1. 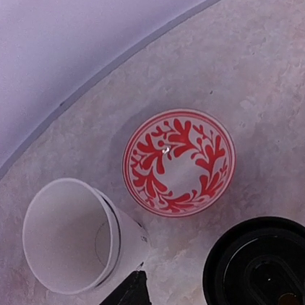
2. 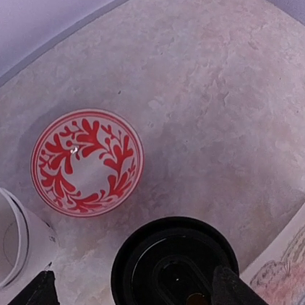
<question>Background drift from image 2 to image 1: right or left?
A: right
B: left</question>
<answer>A: right</answer>
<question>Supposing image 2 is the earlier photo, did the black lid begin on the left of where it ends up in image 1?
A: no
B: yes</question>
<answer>B: yes</answer>
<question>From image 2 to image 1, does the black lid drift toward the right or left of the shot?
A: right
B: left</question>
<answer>A: right</answer>
